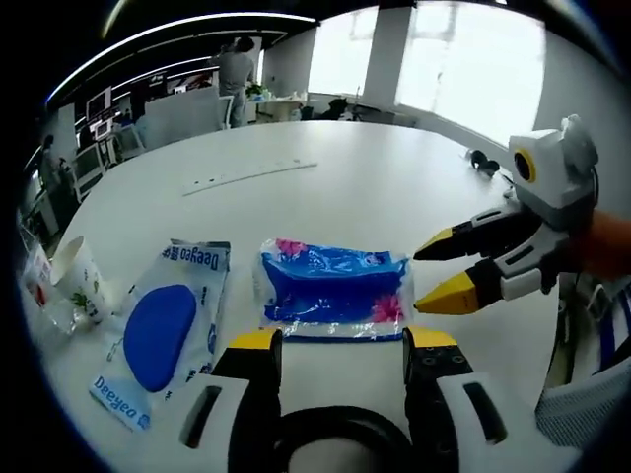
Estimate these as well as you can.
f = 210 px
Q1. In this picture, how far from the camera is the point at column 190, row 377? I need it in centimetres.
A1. Close to 10.7 cm.

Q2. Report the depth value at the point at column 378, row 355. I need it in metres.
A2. It's about 0.156 m away.

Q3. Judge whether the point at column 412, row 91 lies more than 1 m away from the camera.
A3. yep

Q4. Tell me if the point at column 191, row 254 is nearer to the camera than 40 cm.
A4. yep

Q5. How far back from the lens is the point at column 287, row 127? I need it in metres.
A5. I'd say 0.759 m.

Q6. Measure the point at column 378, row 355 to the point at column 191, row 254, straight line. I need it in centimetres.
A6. About 20.9 cm apart.

